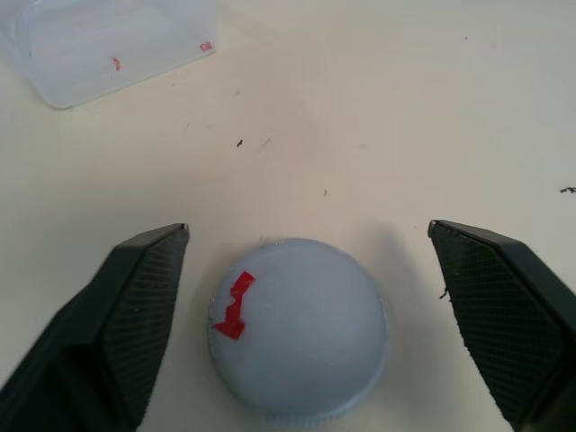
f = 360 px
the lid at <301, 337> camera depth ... 0.082 meters.
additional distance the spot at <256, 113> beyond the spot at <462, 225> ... 0.062 meters.
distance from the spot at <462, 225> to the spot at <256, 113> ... 0.096 meters.
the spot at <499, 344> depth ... 0.071 meters.
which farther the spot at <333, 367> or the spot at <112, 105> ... The spot at <112, 105>.
